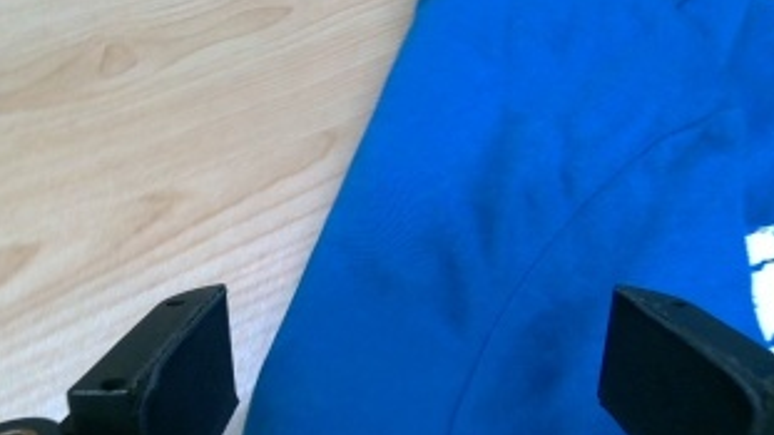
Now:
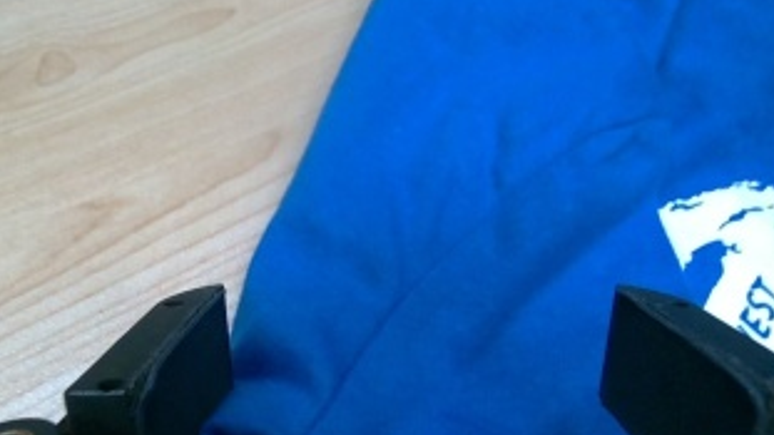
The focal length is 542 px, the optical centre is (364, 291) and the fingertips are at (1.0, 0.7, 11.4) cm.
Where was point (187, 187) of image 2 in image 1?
[246, 183]
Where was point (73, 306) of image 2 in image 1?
[137, 296]
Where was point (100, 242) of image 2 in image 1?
[161, 234]
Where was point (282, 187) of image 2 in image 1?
[336, 188]
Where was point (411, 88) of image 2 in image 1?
[467, 93]
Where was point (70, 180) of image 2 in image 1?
[133, 172]
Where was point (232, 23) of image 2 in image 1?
[289, 21]
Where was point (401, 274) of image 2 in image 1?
[460, 284]
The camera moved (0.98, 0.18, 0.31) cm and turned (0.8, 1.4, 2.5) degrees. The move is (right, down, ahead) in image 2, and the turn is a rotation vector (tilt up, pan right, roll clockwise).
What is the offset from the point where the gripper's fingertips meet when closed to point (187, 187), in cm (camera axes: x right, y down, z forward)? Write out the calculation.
In image 1: (246, 183)
Lens distortion: small
With the camera's turn undone = (246, 183) rotated by (-0.8, -1.4, -2.5) degrees = (228, 196)
Shift in x = 228 - 187 = 41 px
Pixels from centre = 228 - 364 = -136 px
Depth = (focal length × move right - pixels from centre × move ahead) / shift = (542 × 0.98 - (-136) × 0.31) / 41 = (531.16 - (-42.16)) / 41 = 573.32 / 41 = 14.0 cm
Right of the camera = (x - centre x) × depth / focal length = (187 - 364) × 14.0 / 542 = -4.6 cm
Down from the camera = (y - centre y) × depth / focal length = (187 - 291) × 14.0 / 542 = -2.7 cm
From the fingertips = (right, down, depth) - fingertips = (-4.6, -2.7, 14.0) - (1.0, 0.7, 11.4) = (-5.6, -3.4, 2.6) cm
Between the fingers? no
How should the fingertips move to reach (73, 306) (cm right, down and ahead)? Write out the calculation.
In image 1: (137, 296)
Lens distortion: small
With the camera's turn undone = (137, 296) rotated by (-0.8, -1.4, -2.5) degrees = (122, 314)
Shift in x = 122 - 73 = 49 px
Pixels from centre = 122 - 364 = -242 px
Depth = (focal length × move right - pixels from centre × move ahead) / shift = (542 × 0.98 - (-242) × 0.31) / 49 = (531.16 - (-75.02)) / 49 = 606.18 / 49 = 12.4 cm
Right of the camera = (x - centre x) × depth / focal length = (73 - 364) × 12.4 / 542 = -6.7 cm
Down from the camera = (y - centre y) × depth / focal length = (306 - 291) × 12.4 / 542 = 0.3 cm
From the fingertips = (right, down, depth) - fingertips = (-6.7, 0.3, 12.4) - (1.0, 0.7, 11.4) = (-7.7, -0.4, 1.0) cm
Between the fingers? no
